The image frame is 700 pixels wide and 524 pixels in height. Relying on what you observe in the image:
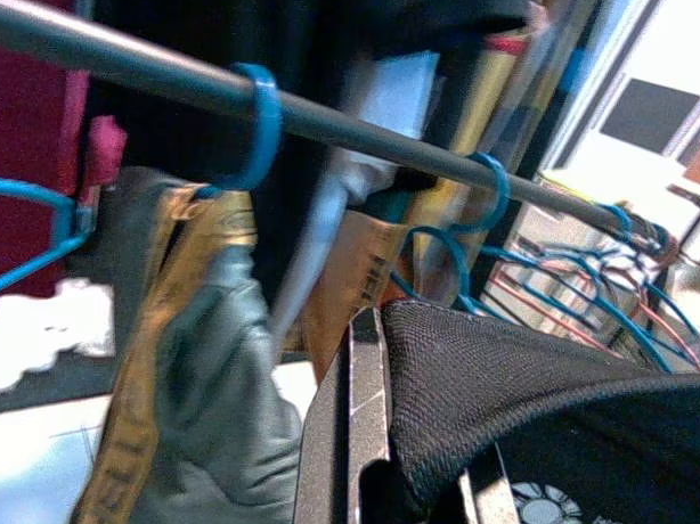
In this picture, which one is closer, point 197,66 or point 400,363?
point 400,363

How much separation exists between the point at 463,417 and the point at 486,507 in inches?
0.46

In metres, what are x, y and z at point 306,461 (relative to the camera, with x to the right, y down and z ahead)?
(-0.006, 0.028, 0.065)

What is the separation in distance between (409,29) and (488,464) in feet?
1.03

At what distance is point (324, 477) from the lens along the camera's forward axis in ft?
0.20

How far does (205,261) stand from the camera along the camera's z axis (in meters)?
0.25

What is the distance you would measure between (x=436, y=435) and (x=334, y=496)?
0.60 inches

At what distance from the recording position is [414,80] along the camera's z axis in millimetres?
342

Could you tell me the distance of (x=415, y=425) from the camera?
63 millimetres

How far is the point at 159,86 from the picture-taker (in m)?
0.18

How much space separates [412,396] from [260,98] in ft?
0.56

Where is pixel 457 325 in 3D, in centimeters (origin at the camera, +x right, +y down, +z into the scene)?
(2.1, 1.2, 8.9)

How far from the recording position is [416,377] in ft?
0.23

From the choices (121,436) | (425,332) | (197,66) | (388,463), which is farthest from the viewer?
(121,436)

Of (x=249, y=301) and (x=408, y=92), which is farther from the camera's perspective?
(x=408, y=92)

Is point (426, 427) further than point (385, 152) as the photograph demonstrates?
No

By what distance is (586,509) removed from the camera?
0.11 metres

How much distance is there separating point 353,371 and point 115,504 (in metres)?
0.32

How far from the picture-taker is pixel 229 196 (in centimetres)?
24.6

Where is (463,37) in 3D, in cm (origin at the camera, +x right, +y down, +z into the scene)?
(7.7, -15.3, 30.8)

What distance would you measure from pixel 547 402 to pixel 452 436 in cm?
1.7

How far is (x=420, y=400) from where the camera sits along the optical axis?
2.65 inches

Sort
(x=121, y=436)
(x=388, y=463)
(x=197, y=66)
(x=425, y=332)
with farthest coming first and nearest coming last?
1. (x=121, y=436)
2. (x=197, y=66)
3. (x=425, y=332)
4. (x=388, y=463)
